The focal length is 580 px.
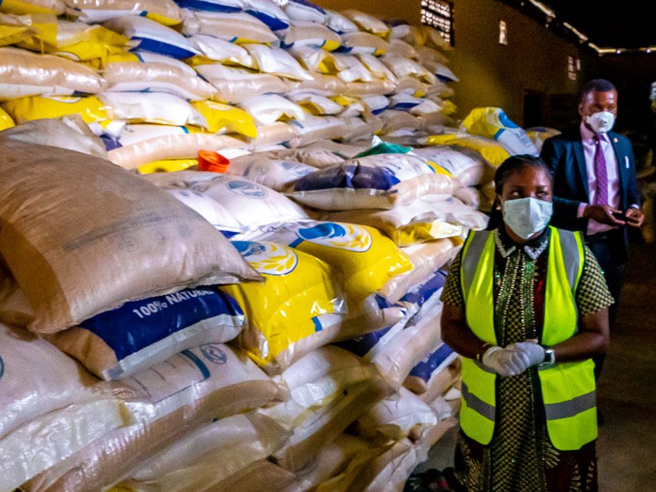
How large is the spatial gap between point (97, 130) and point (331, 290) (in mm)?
1270

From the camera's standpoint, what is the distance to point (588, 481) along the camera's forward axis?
5.82ft

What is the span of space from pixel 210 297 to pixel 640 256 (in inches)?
281

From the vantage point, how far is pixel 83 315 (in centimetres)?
132

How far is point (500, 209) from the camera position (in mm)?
1895

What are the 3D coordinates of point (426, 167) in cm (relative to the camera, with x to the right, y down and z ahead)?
(54, -41, 307)

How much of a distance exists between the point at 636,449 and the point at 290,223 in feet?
7.19

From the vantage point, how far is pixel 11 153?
5.59ft

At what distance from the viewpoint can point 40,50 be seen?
2.46m

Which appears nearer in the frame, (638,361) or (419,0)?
(638,361)

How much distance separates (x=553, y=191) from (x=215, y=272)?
220cm

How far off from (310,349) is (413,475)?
123cm

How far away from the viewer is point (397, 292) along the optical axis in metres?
2.37

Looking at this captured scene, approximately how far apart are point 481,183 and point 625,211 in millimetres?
1081

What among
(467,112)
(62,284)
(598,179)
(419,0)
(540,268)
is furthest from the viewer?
(467,112)

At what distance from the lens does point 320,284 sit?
6.67 ft

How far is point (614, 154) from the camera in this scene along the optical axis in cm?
311

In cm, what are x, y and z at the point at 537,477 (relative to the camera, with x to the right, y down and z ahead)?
(68, 75, 180)

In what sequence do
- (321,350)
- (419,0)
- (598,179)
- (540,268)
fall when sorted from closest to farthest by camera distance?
(540,268) < (321,350) < (598,179) < (419,0)

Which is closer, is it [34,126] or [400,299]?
[34,126]

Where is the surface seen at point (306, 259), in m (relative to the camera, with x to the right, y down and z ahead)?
(-0.07, 0.05, 2.07)

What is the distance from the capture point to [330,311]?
6.68 ft

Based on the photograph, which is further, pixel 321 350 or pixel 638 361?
pixel 638 361
